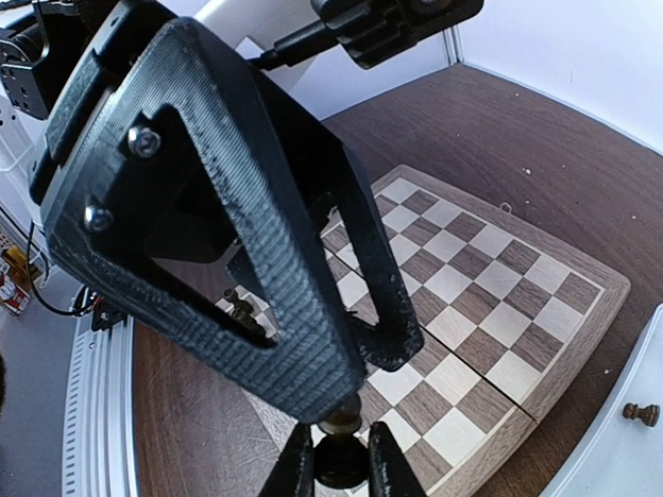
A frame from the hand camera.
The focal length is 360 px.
**How far does pixel column 545, row 438 sit from pixel column 568, row 171? Give it in m. Just the number.**
0.304

**How far is pixel column 75, row 95 from me, looking through this camera? Give it in m. Just the number.**
0.069

**I want the one farther from the camera, pixel column 95, row 243 or pixel column 513, row 258.**
pixel column 513, row 258

**For this image, determine the depth of pixel column 151, row 171. Give it in m. Just the number.**
0.071

